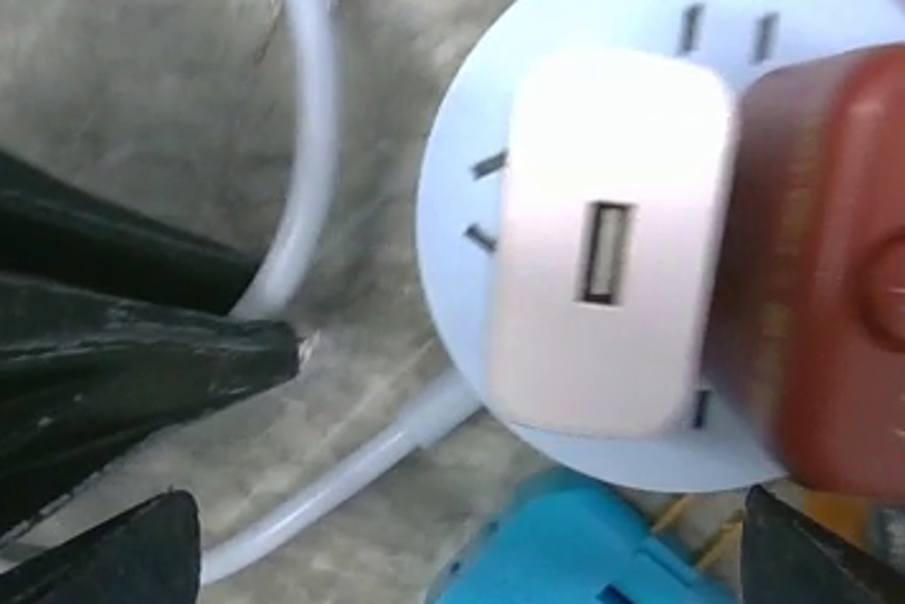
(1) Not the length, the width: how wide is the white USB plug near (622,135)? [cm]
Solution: Approx. 2.6 cm.
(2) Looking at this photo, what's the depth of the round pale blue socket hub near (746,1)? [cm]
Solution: Approx. 16.7 cm.
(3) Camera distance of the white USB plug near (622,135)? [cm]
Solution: Approx. 11.7 cm.
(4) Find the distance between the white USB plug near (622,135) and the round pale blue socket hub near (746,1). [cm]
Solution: Approx. 6.7 cm.
